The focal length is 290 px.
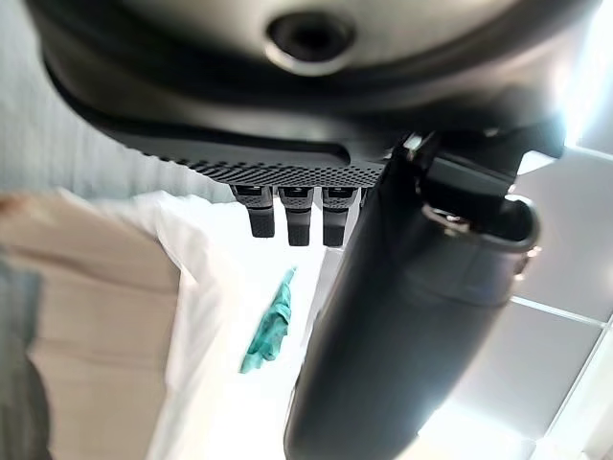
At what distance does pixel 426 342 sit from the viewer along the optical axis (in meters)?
0.06

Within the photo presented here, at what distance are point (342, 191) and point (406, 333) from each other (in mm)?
86

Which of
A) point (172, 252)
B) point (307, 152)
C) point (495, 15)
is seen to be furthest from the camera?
point (172, 252)

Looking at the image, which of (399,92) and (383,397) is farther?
(383,397)

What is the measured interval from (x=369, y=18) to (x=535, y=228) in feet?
0.15

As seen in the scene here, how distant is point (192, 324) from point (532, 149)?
717 millimetres

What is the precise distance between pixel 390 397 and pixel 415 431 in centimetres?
1.3

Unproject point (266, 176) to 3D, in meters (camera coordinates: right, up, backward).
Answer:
(-0.016, 0.019, -0.086)

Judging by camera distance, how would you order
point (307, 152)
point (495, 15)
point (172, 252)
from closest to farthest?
point (495, 15)
point (307, 152)
point (172, 252)

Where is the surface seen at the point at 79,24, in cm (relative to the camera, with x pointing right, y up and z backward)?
(-3.5, 3.1, -4.1)

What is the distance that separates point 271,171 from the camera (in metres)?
0.08

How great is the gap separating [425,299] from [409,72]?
40mm

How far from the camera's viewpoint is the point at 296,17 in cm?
4.1

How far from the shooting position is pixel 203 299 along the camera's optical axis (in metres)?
0.66

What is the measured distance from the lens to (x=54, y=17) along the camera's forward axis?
42 millimetres

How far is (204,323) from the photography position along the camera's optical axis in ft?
2.17

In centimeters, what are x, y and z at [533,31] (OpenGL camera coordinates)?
(2.9, 2.8, -3.9)

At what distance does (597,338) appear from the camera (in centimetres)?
158.9

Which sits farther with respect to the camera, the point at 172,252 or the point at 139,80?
the point at 172,252

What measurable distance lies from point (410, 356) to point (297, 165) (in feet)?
0.17

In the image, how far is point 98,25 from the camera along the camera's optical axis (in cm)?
4.1

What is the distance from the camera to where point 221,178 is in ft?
0.30

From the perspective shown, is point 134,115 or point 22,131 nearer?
point 134,115
